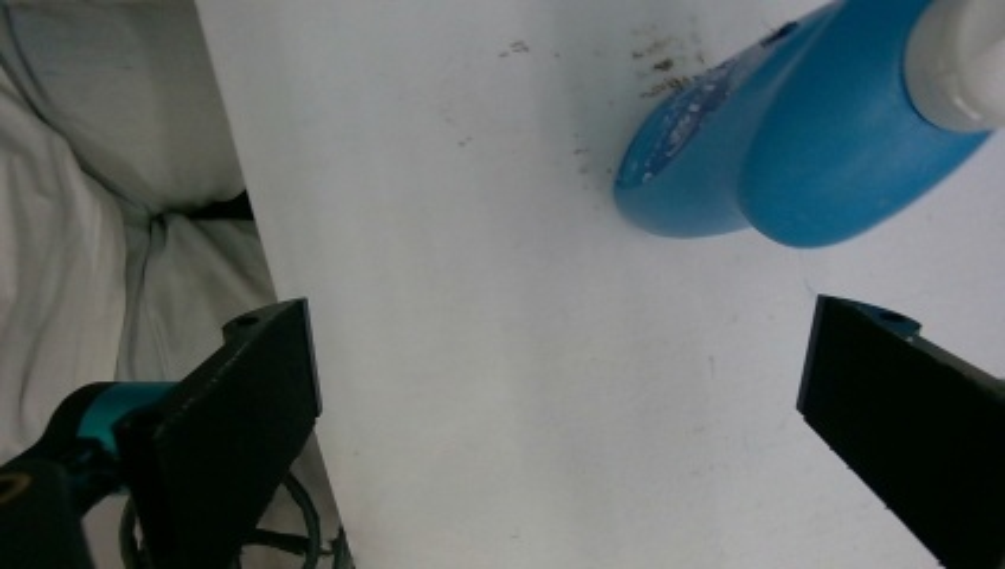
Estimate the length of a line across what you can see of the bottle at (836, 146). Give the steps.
Real size ~ 6.4 cm
Opposite edges: (771, 36), (880, 220)
Size in pixels = sqrt((880 - 771)**2 + (220 - 36)**2) = 214 px
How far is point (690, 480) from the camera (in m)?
0.32
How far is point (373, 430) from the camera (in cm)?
30.1
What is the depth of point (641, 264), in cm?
29.6
